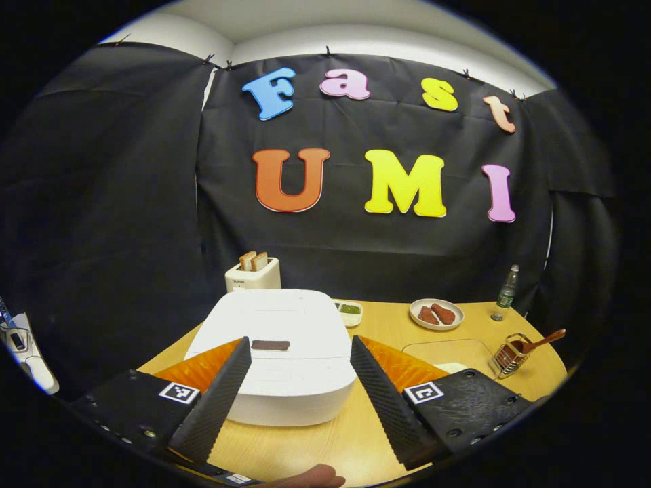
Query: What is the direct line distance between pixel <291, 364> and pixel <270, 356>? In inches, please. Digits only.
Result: 1.2
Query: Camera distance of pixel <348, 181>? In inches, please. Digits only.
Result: 32.9
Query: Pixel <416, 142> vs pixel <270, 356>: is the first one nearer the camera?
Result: nope
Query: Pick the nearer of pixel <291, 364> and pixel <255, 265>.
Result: pixel <291, 364>
